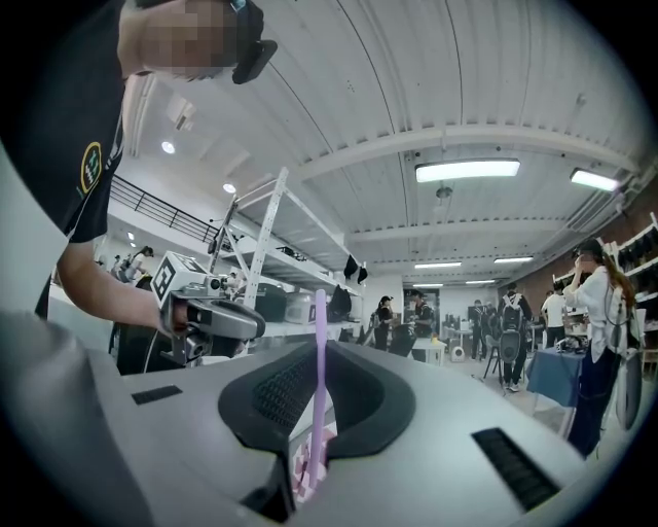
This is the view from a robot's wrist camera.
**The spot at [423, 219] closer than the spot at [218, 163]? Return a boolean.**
False

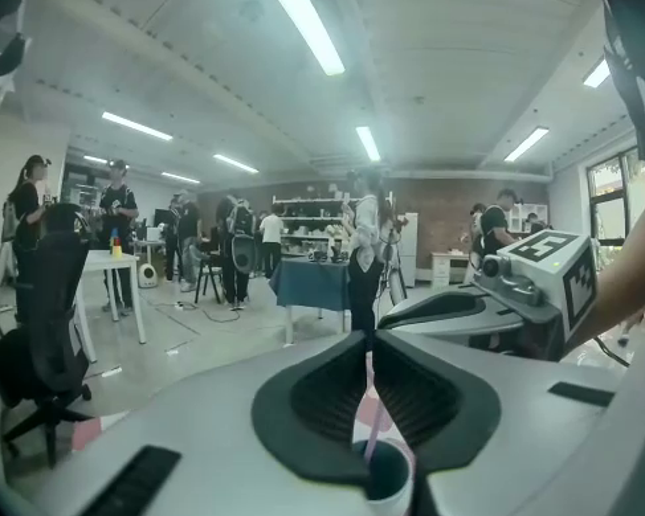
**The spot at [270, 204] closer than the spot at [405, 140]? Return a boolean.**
False

